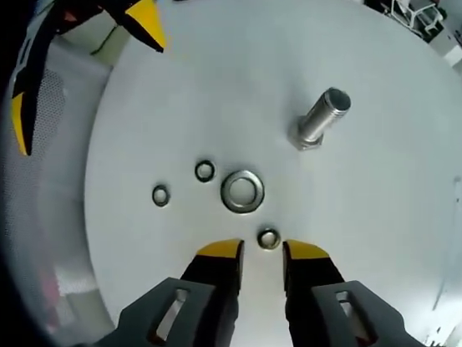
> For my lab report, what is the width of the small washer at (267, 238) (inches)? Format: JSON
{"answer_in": 0.7}
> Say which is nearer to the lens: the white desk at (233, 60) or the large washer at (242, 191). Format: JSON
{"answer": "large washer"}
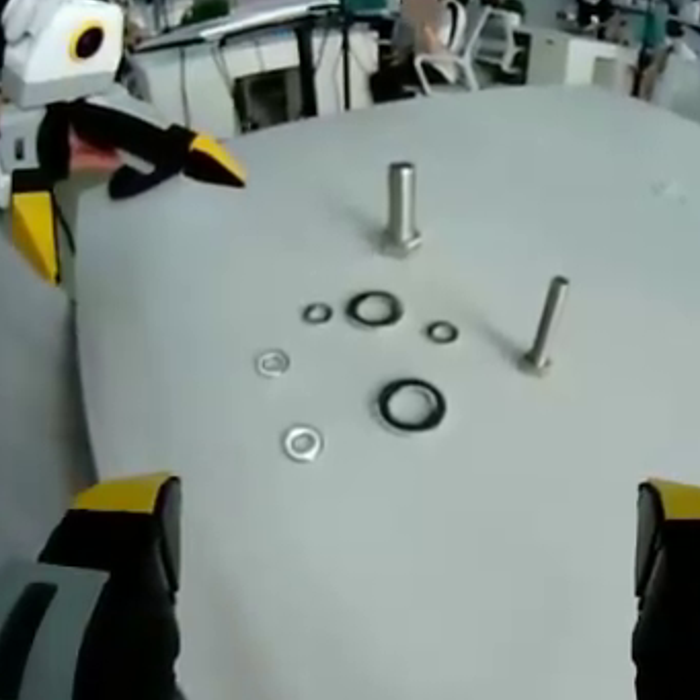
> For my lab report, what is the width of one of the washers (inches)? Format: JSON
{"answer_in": 1.3}
